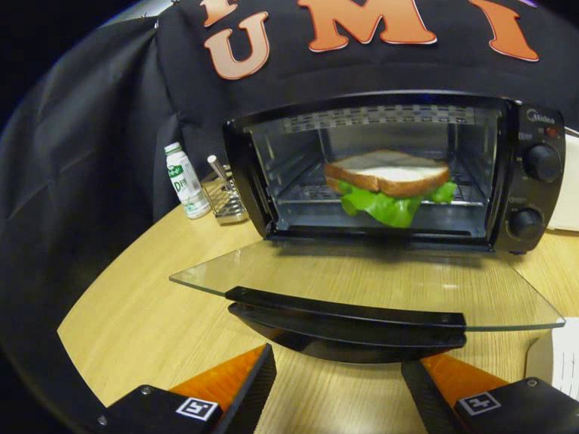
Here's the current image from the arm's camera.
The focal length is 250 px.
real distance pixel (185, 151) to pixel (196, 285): 33.3 in.
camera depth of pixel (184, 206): 18.6 in.
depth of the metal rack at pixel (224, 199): 17.4 in.
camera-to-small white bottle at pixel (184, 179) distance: 17.5 in.
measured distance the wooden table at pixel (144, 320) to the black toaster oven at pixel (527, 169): 18.5 in.
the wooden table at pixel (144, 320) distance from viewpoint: 10.8 in.
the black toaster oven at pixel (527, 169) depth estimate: 4.9 in.
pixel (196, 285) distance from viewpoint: 11.6 in.
